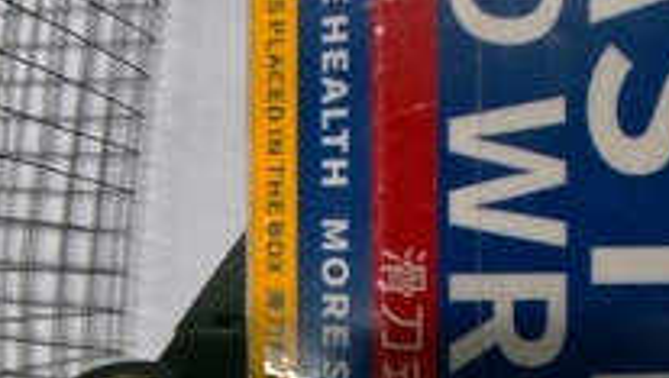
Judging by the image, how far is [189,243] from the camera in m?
0.246

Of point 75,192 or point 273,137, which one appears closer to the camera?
point 273,137

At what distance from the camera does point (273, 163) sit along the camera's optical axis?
0.054m

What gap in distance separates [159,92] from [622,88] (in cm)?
22.3

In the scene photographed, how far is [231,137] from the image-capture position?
9.59 inches

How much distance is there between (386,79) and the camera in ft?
0.171

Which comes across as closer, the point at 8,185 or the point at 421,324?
the point at 421,324

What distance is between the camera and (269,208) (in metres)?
0.054

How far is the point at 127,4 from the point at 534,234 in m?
0.240

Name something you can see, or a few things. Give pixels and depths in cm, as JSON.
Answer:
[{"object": "box", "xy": [631, 140], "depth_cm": 4.9}]

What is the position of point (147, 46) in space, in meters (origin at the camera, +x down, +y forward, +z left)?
(-0.050, 0.259, 0.064)

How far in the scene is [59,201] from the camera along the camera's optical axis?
26.5 cm

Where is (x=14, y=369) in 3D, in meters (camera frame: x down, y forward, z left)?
(0.064, 0.264, 0.111)

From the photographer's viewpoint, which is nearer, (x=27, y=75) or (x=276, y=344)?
(x=276, y=344)

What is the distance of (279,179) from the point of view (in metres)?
0.054

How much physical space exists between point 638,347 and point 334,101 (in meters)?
0.029

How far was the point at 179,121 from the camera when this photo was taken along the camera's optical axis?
0.251 metres

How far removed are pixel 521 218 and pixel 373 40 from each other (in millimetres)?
17
